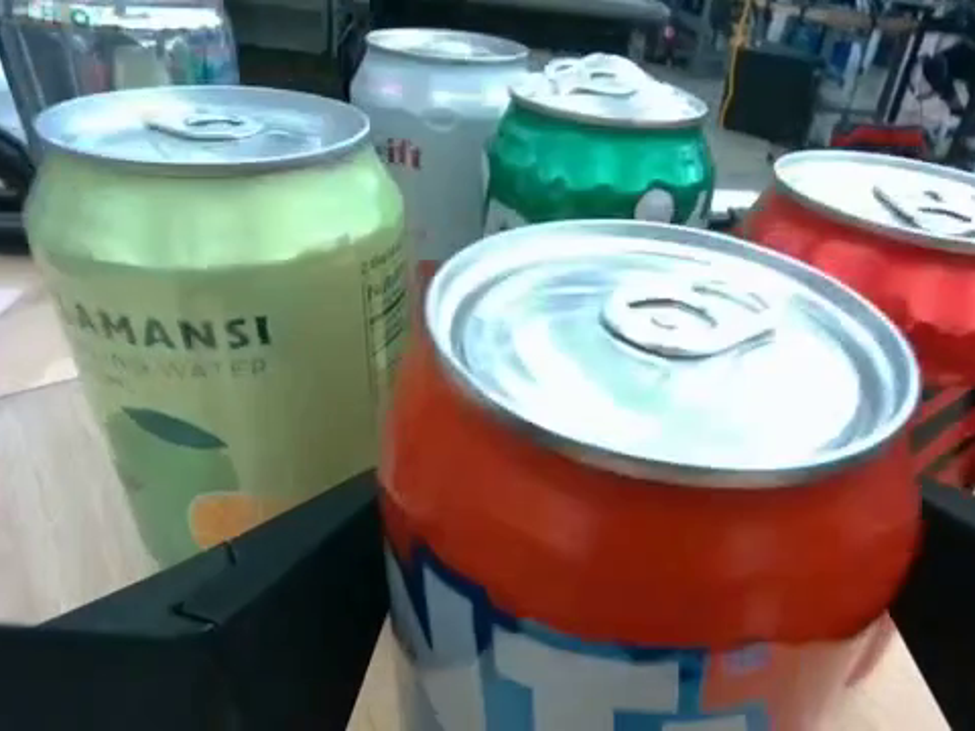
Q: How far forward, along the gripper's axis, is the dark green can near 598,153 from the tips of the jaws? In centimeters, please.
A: 7.4 cm
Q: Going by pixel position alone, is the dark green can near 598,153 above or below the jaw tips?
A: Above
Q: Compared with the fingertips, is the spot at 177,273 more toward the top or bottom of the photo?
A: Top
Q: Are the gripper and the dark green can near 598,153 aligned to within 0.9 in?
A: No
